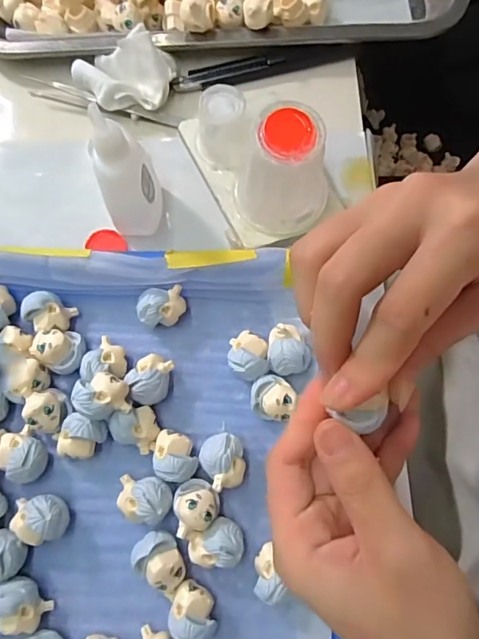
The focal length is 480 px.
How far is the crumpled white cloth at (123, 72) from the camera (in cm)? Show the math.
Opposite edges: (95, 100), (171, 56)
Actual size ≈ 5.8 cm
Size in the image = √((171 - 95)² + (100 - 56)²) = 88 px
Distance = focal length × actual size / size in the image = 480 × 5.8 / 88 = 31.6 cm
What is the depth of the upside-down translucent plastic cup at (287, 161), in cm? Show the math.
Opposite edges: (281, 102), (281, 237)
Actual size ≈ 7.8 cm
Size in the image = 237 - 102 = 135 px
Distance = focal length × actual size / size in the image = 480 × 7.8 / 135 = 27.7 cm
